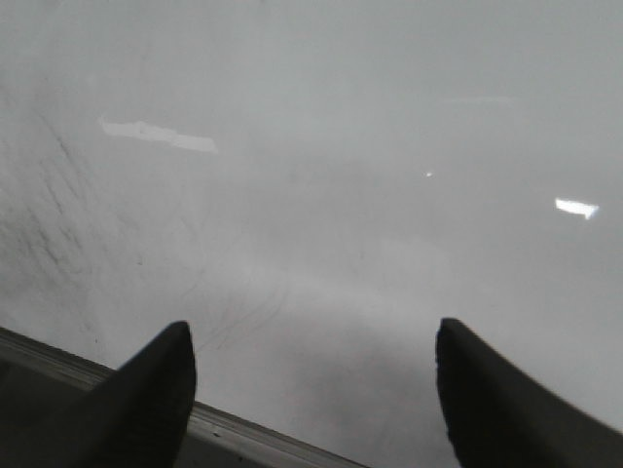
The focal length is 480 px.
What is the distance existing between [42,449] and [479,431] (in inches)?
2.71

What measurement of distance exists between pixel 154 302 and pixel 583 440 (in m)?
0.234

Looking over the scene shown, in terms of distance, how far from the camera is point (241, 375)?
0.254 metres

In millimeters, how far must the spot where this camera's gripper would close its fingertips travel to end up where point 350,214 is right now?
108

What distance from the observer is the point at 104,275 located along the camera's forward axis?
27.2 cm

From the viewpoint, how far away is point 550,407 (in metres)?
0.077

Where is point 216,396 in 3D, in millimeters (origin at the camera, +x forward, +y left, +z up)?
(262, 54, -94)

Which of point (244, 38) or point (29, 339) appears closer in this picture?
point (244, 38)

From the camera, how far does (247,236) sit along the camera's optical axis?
0.778ft

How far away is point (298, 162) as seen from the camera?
221mm

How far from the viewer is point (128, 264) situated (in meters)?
0.265

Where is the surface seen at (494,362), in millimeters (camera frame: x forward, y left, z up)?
(92, -35, -27)

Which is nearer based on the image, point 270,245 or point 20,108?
point 270,245

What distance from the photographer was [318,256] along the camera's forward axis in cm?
22.7

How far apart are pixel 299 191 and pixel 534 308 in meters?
0.114

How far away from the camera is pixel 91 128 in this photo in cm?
25.4

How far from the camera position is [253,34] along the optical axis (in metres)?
0.215

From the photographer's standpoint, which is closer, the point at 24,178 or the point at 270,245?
the point at 270,245

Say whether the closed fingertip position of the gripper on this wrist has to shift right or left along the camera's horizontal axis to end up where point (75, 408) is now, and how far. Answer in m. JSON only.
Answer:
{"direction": "left", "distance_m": 0.039}

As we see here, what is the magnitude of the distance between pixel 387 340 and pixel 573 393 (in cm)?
8.0

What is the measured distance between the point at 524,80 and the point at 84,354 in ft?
0.903

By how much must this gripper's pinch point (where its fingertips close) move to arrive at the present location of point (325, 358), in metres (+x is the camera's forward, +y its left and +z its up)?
(0.119, -0.004, -0.035)

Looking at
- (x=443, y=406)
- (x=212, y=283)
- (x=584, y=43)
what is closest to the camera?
(x=443, y=406)

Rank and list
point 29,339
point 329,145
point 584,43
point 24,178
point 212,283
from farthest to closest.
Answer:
point 29,339 > point 24,178 > point 212,283 > point 329,145 > point 584,43

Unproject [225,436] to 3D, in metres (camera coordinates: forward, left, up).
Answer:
(0.254, 0.048, -0.112)

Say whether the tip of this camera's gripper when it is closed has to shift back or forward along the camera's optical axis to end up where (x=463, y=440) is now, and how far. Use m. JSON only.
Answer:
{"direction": "back", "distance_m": 0.026}

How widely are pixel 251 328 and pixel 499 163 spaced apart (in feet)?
0.471
